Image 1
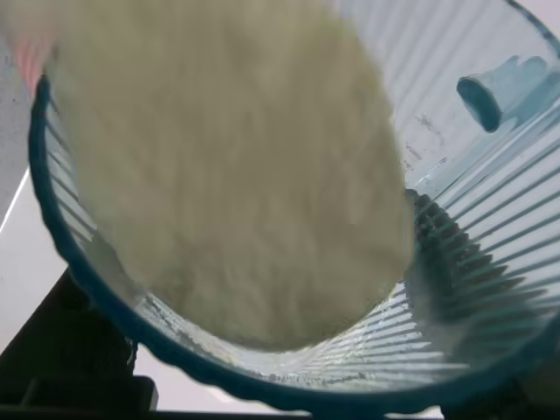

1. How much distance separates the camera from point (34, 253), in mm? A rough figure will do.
595
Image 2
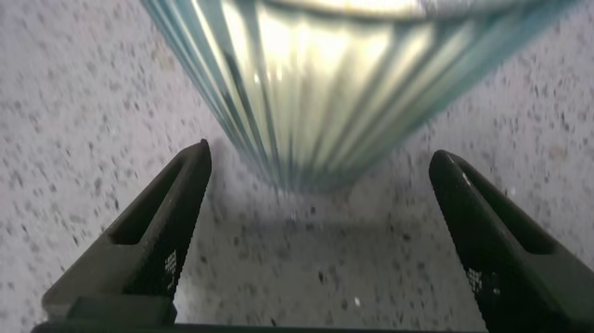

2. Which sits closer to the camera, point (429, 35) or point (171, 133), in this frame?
point (171, 133)
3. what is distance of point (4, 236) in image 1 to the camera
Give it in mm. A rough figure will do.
592
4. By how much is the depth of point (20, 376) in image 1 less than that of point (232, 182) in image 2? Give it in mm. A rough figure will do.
72
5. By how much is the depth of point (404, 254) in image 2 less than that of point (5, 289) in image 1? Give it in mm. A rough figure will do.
568
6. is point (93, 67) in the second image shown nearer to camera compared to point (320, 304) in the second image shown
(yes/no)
No.
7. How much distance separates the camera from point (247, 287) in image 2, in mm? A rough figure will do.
121
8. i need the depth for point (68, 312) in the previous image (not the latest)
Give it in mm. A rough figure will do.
75
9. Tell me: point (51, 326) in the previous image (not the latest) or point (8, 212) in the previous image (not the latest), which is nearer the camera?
point (51, 326) in the previous image (not the latest)
